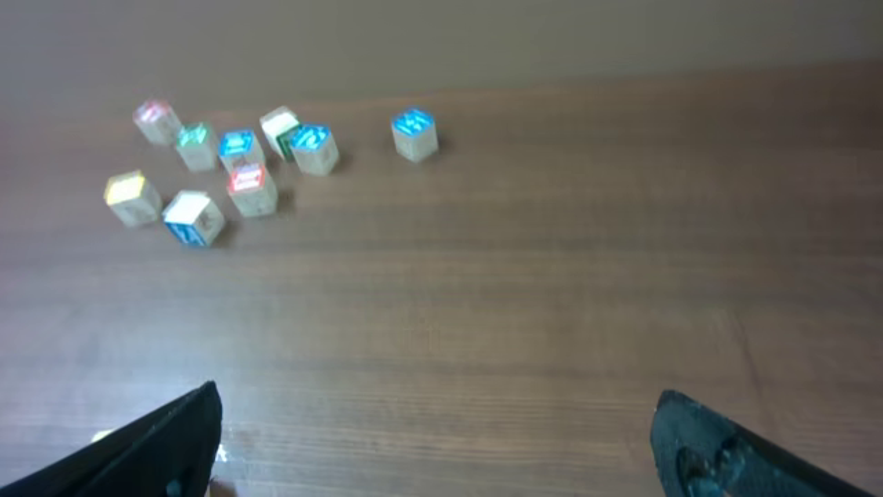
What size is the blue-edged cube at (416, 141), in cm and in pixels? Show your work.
Actual span ≈ 4.9 cm
Edges: (408, 109), (421, 159)
Span in the image = √((421 − 408)² + (159 − 109)²) = 52 px
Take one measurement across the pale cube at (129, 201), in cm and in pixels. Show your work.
Actual span ≈ 4.1 cm
Edges: (115, 214), (151, 183)
Span in the image = √((151 − 115)² + (214 − 183)²) = 48 px
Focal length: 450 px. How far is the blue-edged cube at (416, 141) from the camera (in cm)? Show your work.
Distance = focal length × actual span / span in the image = 450 × 4.9 / 52 = 42.4 cm
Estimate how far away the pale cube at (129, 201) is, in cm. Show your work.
Distance = focal length × actual span / span in the image = 450 × 4.1 / 48 = 38.4 cm
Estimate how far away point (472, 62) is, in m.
0.473
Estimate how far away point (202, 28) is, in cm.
46.3
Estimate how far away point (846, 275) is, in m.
0.291
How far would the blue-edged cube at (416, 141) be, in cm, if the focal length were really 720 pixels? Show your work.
Distance = focal length × actual span / span in the image = 720 × 4.9 / 52 = 67.8 cm
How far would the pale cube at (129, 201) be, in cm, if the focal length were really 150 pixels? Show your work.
Distance = focal length × actual span / span in the image = 150 × 4.1 / 48 = 12.8 cm
